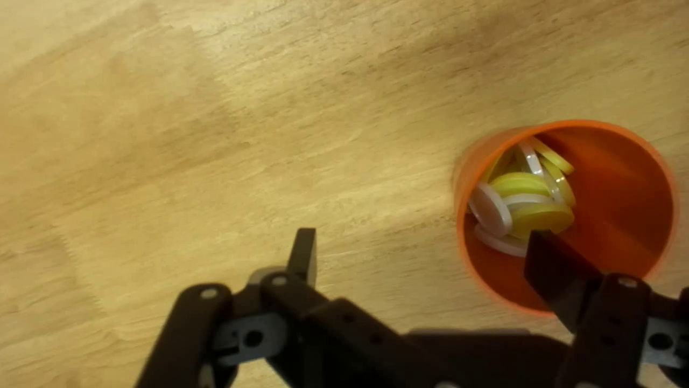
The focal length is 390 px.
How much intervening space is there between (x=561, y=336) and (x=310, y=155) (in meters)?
0.194

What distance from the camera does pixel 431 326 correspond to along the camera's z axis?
0.855ft

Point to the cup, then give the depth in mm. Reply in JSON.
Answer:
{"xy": [619, 188], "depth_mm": 163}

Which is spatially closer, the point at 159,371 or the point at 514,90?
the point at 159,371

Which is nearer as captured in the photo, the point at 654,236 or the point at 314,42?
the point at 654,236

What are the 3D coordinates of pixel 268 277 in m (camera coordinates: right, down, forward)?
(-0.023, 0.024, 0.116)

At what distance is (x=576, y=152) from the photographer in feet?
0.590

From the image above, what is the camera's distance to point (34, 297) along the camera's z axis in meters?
0.294

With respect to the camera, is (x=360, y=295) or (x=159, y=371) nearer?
(x=159, y=371)

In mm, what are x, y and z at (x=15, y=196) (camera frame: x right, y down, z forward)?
(-229, 0, 275)

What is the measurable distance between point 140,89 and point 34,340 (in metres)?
0.218

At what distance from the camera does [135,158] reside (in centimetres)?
25.7

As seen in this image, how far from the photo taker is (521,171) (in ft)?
0.615

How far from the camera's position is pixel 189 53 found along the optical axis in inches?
9.27

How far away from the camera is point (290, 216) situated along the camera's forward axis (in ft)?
0.838

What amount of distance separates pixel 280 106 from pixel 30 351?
0.911ft

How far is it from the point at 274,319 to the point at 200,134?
0.172 meters

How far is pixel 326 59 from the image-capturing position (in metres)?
0.228
